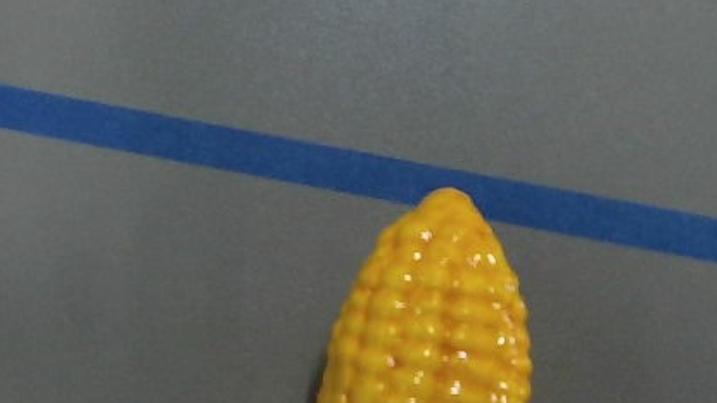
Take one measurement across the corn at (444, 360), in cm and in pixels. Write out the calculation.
Real size ~ 3.7 cm
Edge pixels: (329, 349), (529, 369)
Size in the image = sqrt((529 - 329)**2 + (369 - 349)**2) = 201 px
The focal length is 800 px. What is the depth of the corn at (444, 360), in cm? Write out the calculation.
Depth = focal length * real size / size in the image = 800 * 3.7 / 201 = 14.7 cm
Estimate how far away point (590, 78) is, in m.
0.191
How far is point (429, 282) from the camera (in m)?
0.147
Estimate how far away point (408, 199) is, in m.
0.183
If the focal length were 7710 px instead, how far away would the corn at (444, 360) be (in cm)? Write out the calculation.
Depth = focal length * real size / size in the image = 7710 * 3.7 / 201 = 141.9 cm
